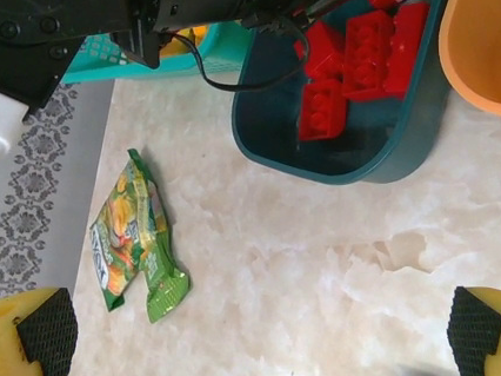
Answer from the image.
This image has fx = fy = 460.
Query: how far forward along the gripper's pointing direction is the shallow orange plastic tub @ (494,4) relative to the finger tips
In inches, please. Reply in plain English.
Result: Looking down the gripper's axis, the fingertips are behind the shallow orange plastic tub @ (494,4) by 8.5 inches.
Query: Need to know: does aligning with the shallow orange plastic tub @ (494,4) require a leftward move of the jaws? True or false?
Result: False.
